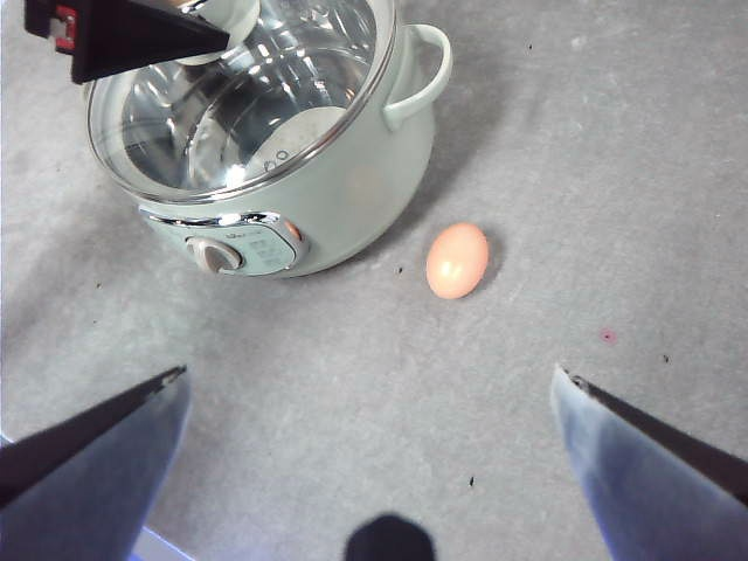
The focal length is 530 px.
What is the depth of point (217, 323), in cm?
45.0
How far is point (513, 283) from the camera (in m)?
0.389
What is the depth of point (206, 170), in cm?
45.2
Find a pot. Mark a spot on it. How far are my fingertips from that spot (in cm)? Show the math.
Where the fingertips would meet: at (382, 380), depth ≈ 13.4 cm
Pot: at (339, 177), depth ≈ 33.8 cm
Ahead = object depth − fingertip depth = 33.8 − 13.4 = 20.4 cm
Right of the fingertips ≈ -2.8 cm
Down from the fingertips ≈ -9.2 cm
Distance = √(ahead² + right² + down²) = √(20.4² + (-2.8)² + (-9.2)²) = 22.6 cm
